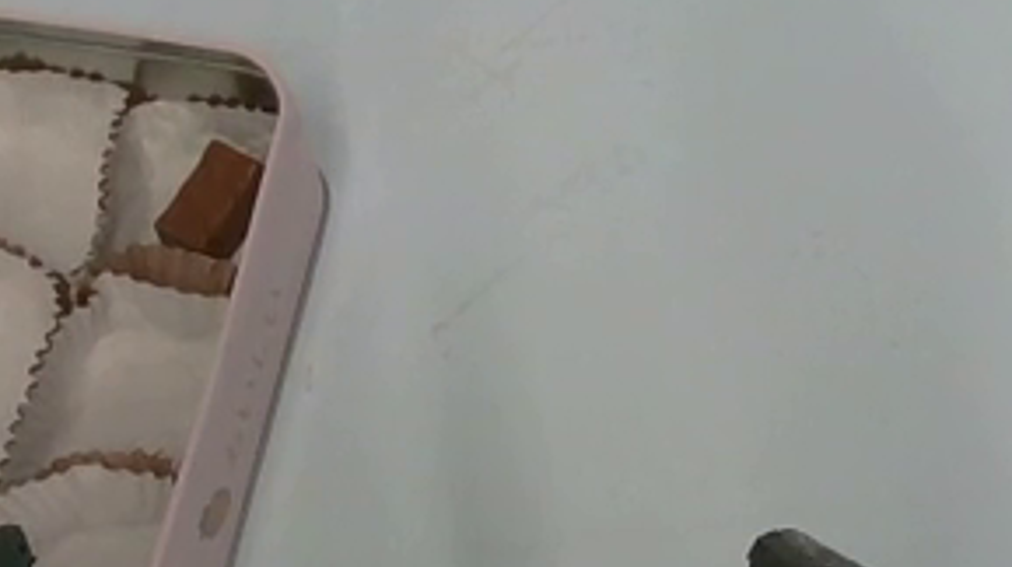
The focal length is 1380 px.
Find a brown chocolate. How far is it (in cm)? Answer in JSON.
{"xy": [211, 215], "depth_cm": 38.3}
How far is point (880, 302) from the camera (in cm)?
37.3
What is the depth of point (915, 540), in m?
0.351
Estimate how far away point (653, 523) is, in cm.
36.3
